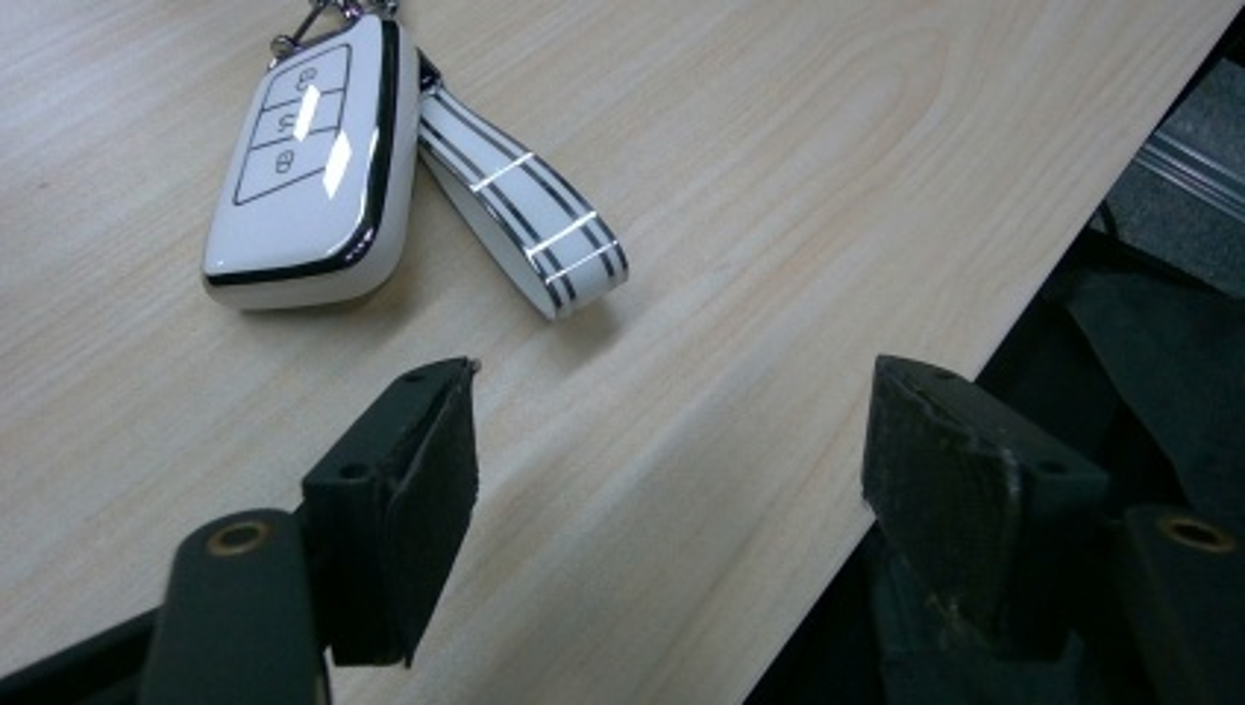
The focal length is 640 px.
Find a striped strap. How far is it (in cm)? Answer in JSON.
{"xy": [521, 221], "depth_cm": 12.5}
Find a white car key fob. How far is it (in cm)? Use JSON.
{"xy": [306, 163], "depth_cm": 12.5}
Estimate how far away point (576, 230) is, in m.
0.124
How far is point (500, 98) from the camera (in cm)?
16.2
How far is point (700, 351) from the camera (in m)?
0.137
